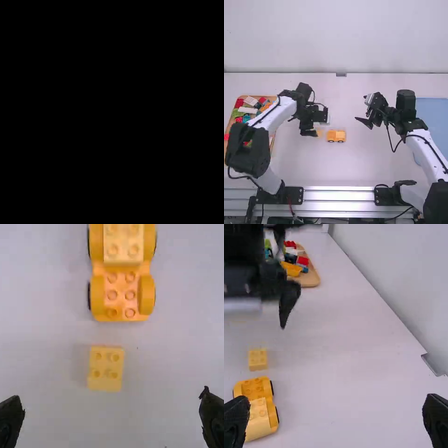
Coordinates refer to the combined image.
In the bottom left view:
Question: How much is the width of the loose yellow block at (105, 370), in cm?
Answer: 3.3 centimetres

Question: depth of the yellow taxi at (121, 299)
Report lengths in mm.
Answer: 168 millimetres

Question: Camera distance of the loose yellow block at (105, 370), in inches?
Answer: 7.0 inches

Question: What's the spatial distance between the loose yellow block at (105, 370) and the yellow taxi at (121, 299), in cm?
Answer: 7.0 centimetres

